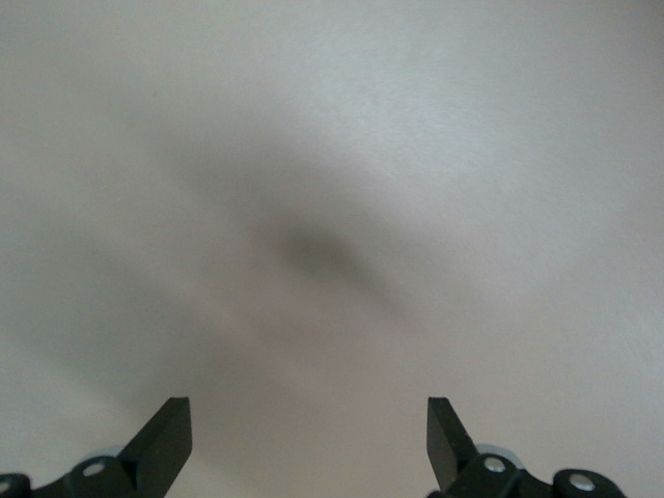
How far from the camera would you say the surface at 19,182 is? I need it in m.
About 0.315 m
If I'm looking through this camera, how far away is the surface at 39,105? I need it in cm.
About 29.9 cm
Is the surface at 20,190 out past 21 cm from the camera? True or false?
True
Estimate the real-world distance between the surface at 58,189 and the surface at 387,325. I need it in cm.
About 28.4 cm
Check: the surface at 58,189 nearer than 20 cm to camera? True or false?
False
